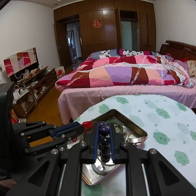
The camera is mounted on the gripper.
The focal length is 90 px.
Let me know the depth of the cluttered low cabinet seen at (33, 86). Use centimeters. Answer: Around 141.3 centimeters
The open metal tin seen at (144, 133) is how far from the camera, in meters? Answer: Around 0.218 meters
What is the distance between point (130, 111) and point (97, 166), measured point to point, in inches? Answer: Around 9.3 inches
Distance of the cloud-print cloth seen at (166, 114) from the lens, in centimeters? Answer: Around 29.3 centimeters
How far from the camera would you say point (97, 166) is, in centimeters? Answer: Around 18.7 centimeters
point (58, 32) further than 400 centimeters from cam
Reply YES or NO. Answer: NO
